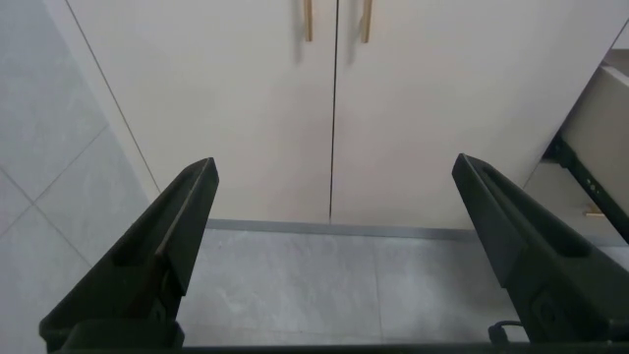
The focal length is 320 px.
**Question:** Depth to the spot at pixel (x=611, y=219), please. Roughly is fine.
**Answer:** Looks like 51 cm.

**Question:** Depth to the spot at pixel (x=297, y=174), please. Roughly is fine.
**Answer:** 71 cm.

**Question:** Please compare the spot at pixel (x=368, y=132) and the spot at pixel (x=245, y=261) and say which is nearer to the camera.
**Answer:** I'd say the spot at pixel (x=368, y=132).

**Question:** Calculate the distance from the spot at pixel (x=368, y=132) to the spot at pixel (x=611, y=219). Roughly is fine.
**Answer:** I get 42 cm.

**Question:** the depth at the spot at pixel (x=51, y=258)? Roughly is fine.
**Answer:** 49 cm.

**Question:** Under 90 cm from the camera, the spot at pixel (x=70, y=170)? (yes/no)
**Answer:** yes

